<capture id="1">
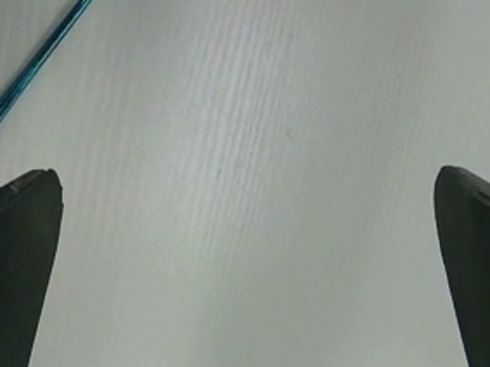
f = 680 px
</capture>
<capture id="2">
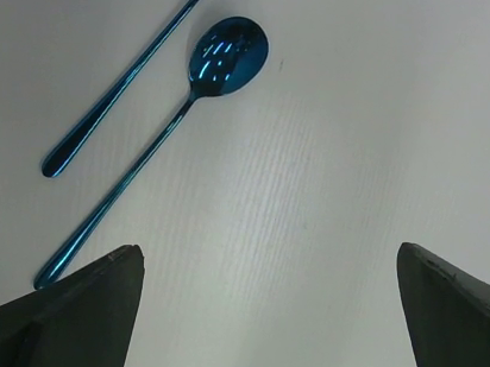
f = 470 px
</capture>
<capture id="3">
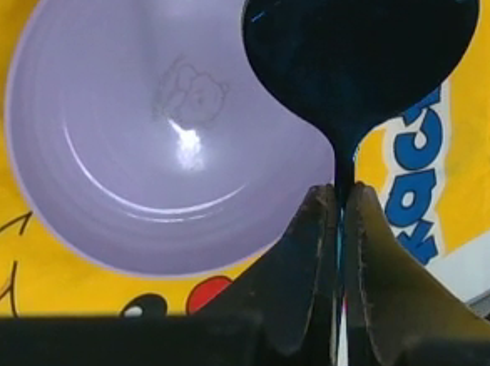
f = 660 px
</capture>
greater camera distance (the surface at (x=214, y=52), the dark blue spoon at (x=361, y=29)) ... the surface at (x=214, y=52)
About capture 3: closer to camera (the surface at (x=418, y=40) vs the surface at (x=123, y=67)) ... the surface at (x=418, y=40)
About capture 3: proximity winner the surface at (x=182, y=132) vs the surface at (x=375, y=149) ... the surface at (x=182, y=132)
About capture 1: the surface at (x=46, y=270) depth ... 5.7 in
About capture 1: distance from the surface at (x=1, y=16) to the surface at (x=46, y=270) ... 6.5 in
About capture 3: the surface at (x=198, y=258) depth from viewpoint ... 15.2 in
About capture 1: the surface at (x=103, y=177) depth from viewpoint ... 12.4 in
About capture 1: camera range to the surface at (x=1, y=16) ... 10.7 in
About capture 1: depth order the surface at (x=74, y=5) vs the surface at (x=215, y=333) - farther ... the surface at (x=215, y=333)
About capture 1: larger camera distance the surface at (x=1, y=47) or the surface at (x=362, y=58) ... the surface at (x=362, y=58)
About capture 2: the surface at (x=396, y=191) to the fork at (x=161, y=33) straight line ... 8.2 in
